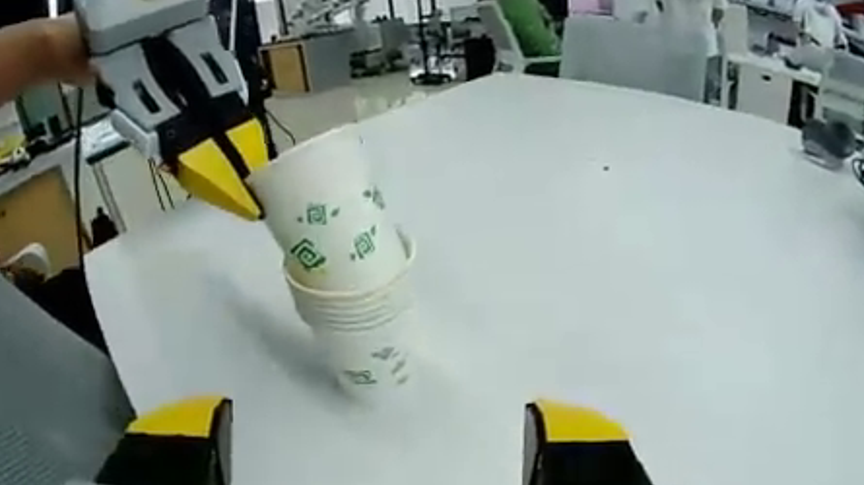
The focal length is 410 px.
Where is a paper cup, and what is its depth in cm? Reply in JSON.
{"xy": [323, 202], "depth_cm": 18.8}
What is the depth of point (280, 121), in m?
3.957
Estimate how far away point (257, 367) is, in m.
0.294
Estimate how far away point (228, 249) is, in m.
0.463
